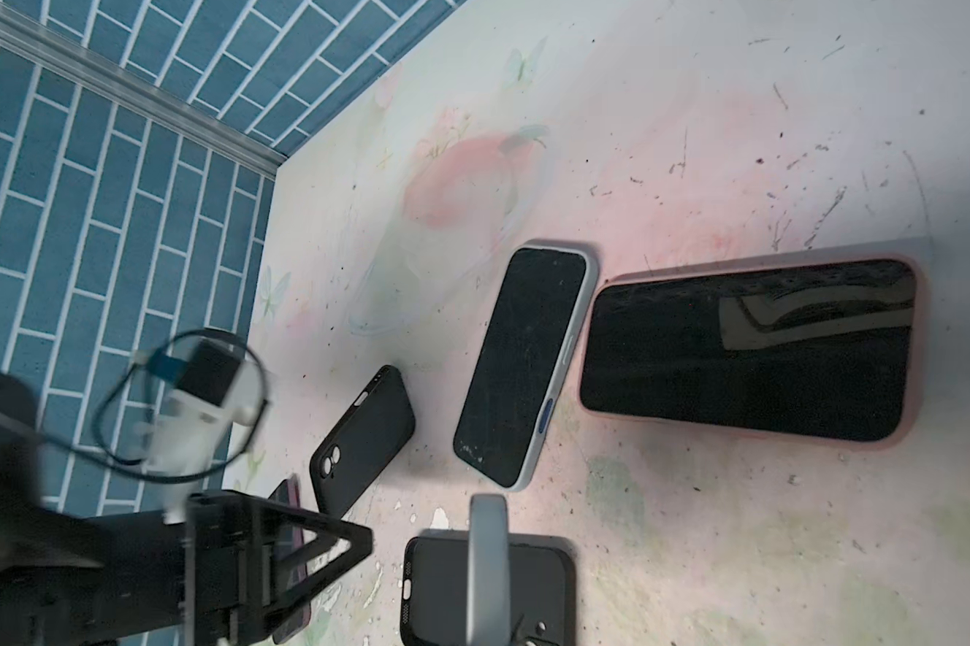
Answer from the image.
1. How far is the phone at (551, 271) from me, looking through this camera in millimetres?
319
2. Report the longest visible dimension of the phone at (551, 271). Report lengths in millimetres.
150
